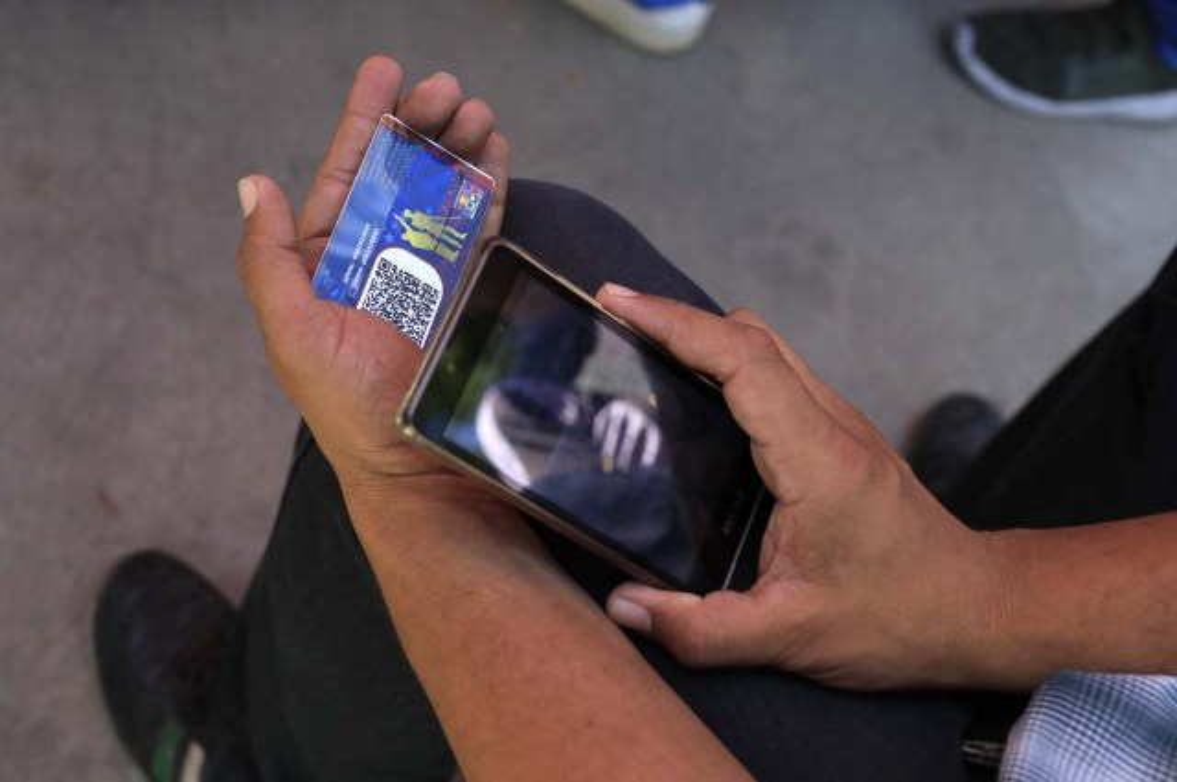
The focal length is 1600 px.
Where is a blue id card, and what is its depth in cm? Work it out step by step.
Position in the image: (405, 230)
Opposite edges: (381, 317), (431, 140)
Size in the image = √((431 − 381)² + (317 − 140)²) = 184 px
Physical size ≈ 7.2 cm
Depth = focal length × physical size / size in the image = 1600 × 7.2 / 184 = 62.6 cm
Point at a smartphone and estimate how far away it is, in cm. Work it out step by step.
Position in the image: (587, 427)
Opposite edges: (447, 317), (753, 560)
Size in the image = √((753 − 447)² + (560 − 317)²) = 391 px
Physical size ≈ 14.5 cm
Depth = focal length × physical size / size in the image = 1600 × 14.5 / 391 = 59.3 cm
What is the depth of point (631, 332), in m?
0.600
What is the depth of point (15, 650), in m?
0.833
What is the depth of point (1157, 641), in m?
0.592
